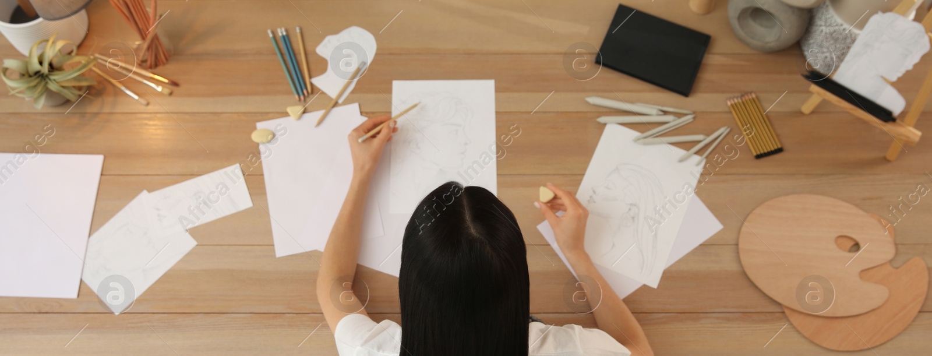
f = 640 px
Question: need width of the black notebook at (653, 49)
Answer: 0.14 meters

Question: need width of the wooden artist palette at (815, 253)
Answer: 0.23 meters

Question: need width of the sketch on paper at (634, 204)
Answer: 0.22 meters

Question: What's the end-to-end length of the black notebook at (653, 49)?
Answer: 0.21 meters

